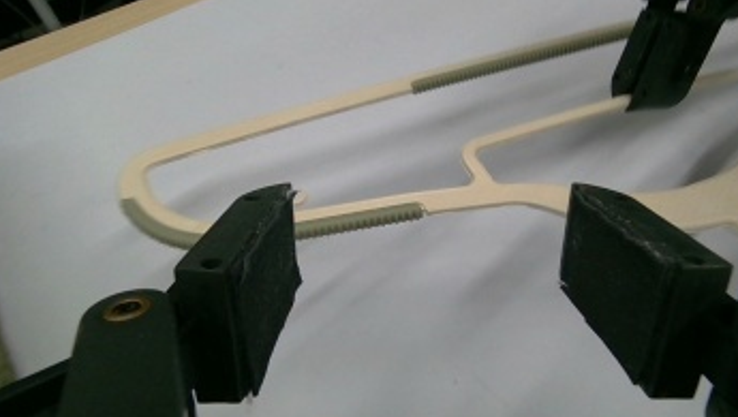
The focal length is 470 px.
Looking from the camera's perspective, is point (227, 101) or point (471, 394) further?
point (227, 101)

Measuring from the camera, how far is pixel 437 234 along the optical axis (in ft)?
0.735

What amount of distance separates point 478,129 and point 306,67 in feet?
0.443

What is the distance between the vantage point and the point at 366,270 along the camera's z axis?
21.5cm

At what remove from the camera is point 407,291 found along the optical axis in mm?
205

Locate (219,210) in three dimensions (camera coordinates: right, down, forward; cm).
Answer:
(-7.8, 0.1, 24.9)

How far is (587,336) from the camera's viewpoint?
0.597 feet

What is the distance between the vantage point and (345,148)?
0.889 ft

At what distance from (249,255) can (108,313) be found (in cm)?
2.2

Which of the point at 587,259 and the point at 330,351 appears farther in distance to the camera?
the point at 330,351

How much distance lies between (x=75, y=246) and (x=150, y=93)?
5.21 inches

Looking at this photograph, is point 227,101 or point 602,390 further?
point 227,101

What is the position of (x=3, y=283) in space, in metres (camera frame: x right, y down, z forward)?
(-0.174, 0.036, 0.233)

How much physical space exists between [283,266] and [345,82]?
0.238 meters

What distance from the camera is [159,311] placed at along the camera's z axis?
72 mm

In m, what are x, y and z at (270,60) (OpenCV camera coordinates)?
(-0.070, -0.107, 0.344)

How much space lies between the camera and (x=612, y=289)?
0.279 ft

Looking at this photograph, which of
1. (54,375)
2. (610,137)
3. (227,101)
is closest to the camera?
(54,375)

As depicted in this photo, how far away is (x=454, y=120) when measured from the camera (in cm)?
27.9

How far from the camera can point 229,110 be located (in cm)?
30.8

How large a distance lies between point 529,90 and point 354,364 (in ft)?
0.669

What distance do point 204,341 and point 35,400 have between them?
0.072 ft

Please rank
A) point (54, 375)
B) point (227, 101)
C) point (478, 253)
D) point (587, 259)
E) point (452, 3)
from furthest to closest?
point (452, 3) > point (227, 101) > point (478, 253) > point (587, 259) > point (54, 375)
